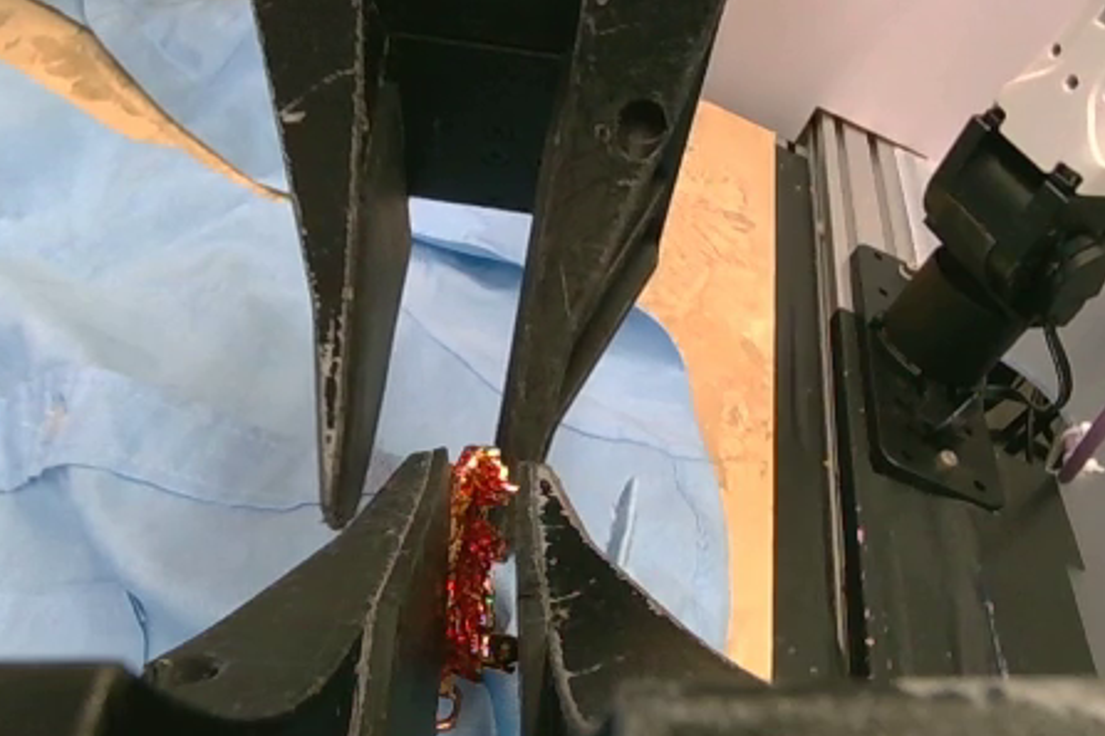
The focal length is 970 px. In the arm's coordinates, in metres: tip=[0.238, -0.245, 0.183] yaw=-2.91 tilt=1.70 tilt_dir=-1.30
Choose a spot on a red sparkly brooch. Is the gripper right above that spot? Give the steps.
Red sparkly brooch: at (474, 648)
Where the gripper would land: (483, 479)
Gap right in the picture ≈ 0.000 m
Gap up in the picture ≈ -0.028 m
Picture right, in the arm's axes = (cos(yaw), sin(yaw)) = (cos(-2.91), sin(-2.91)) = (-0.973, -0.230)
Picture up, in the arm's axes = (-sin(yaw), cos(yaw)) = (0.230, -0.973)
Move = gap right × picture right + gap up × picture up = 0.000 × (-0.973, -0.230) + (-0.028) × (0.230, -0.973) = (-0.006, 0.027) m
Goal = tip + move = (0.238, -0.245) + (-0.006, 0.027) = (0.232, -0.218) m
Length of the move = √((-0.006)² + 0.027²) = 0.028 m
Lined up (within 0.02 m)? 0.028 ≥ 0.02, so no
